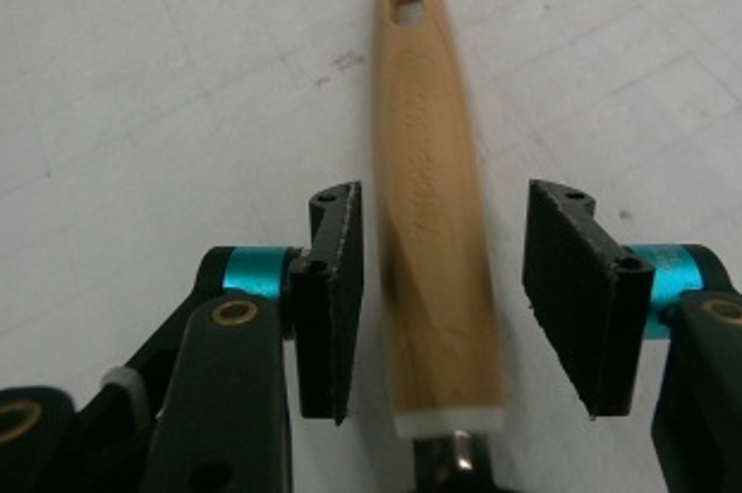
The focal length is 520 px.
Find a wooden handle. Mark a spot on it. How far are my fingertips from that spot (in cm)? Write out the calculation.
Where the fingertips would meet: pixel (434, 244), depth ≈ 11.2 cm
Wooden handle: pixel (429, 144), depth ≈ 10.0 cm
Ahead = object depth - fingertip depth = 10.0 - 11.2 = -1.2 cm
Right of the fingertips ≈ -0.2 cm
Down from the fingertips ≈ -2.0 cm
Straight-line distance = √(ahead² + right² + down²) = √((-1.2)² + (-0.2)² + (-2.0)²) = 2.3 cm
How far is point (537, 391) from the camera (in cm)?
10.9
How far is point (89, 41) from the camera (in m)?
0.158
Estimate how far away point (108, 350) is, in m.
0.121
